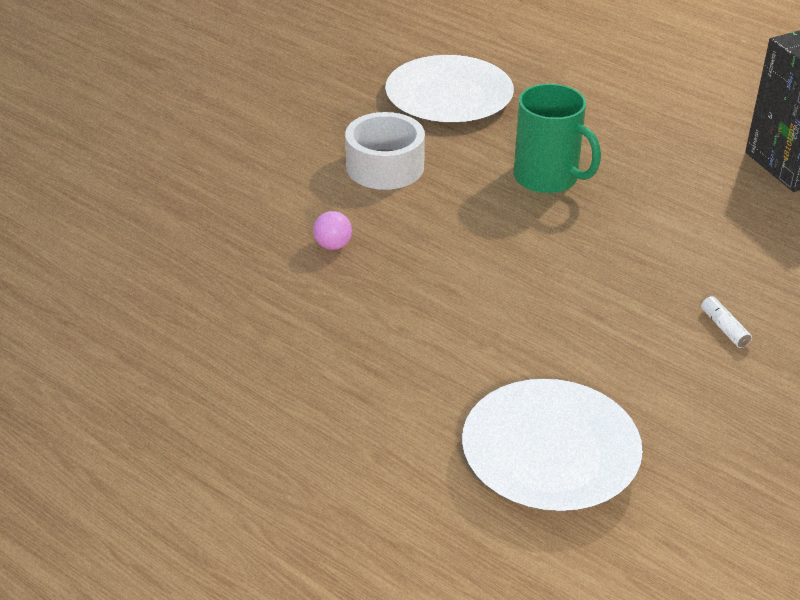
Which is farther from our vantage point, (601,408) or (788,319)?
(788,319)

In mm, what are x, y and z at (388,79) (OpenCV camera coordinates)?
(-15, -289, 1690)

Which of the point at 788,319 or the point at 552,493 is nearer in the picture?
the point at 552,493

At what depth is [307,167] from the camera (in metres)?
1.564

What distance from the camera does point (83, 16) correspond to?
1.850 m

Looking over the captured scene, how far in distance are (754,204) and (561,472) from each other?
500 mm

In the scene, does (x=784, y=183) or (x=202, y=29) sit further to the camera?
(x=202, y=29)

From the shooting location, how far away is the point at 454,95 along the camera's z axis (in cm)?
168.3

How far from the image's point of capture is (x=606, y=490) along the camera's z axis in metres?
1.152

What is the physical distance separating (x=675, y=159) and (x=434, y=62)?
0.359 m

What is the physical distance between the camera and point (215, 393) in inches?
49.88

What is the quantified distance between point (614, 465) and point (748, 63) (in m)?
0.795

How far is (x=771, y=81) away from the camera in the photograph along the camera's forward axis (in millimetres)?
1507

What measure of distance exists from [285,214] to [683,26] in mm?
701

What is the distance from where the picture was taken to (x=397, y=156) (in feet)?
4.927

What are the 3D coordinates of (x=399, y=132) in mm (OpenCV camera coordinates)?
(-1, -205, 1573)

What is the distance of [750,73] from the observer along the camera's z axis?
5.699 feet
